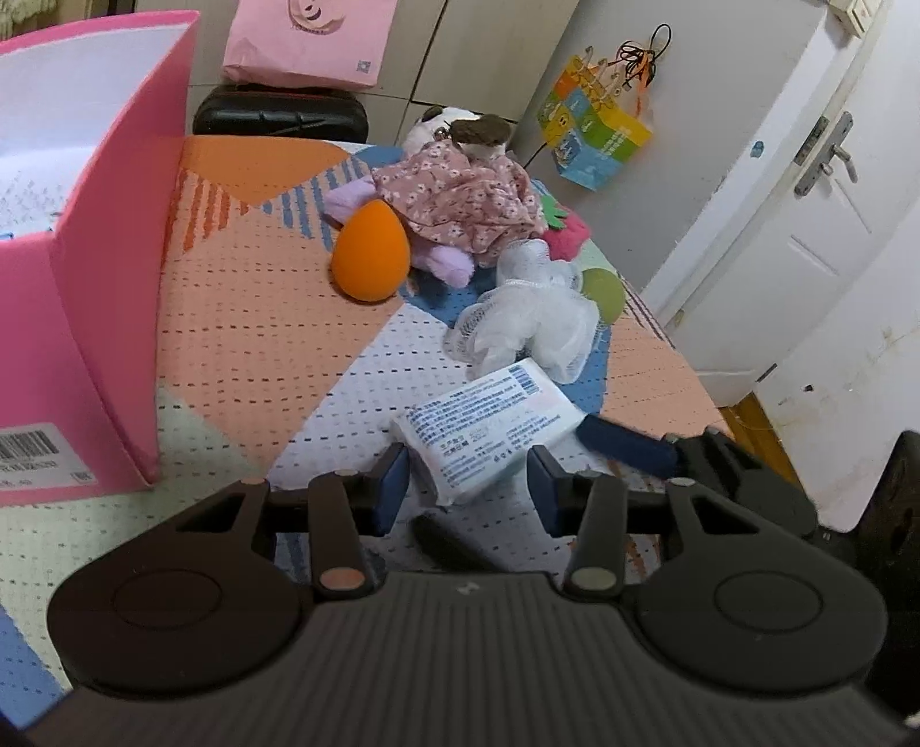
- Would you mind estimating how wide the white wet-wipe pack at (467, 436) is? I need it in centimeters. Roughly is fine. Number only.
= 4
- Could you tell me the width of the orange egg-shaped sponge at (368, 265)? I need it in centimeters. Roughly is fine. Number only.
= 4
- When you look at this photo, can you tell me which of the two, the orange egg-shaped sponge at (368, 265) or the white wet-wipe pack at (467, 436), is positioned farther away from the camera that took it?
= orange egg-shaped sponge
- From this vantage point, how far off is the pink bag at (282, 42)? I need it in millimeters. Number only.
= 587
